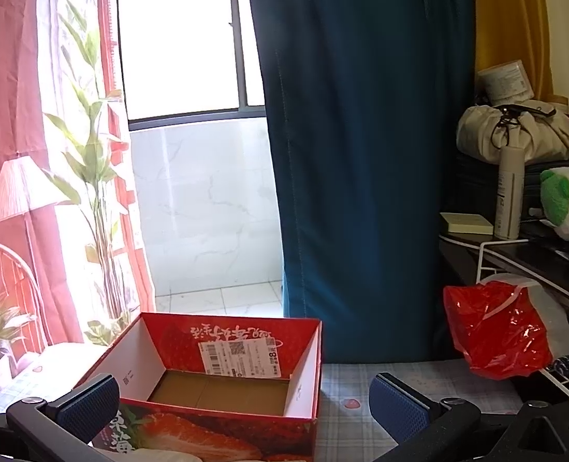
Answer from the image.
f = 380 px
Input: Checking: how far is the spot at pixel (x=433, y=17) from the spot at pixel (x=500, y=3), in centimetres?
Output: My estimate is 29.1 centimetres.
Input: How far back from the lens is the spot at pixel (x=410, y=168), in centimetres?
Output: It's roughly 56.5 centimetres from the lens.
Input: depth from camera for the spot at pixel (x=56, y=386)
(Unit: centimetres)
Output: Close to 58.7 centimetres.
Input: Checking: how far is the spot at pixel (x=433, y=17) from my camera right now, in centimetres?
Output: Around 64.4 centimetres.
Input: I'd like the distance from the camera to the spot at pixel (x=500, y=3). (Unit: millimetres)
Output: About 720 millimetres.
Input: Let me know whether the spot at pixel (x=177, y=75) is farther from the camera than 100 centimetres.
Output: yes
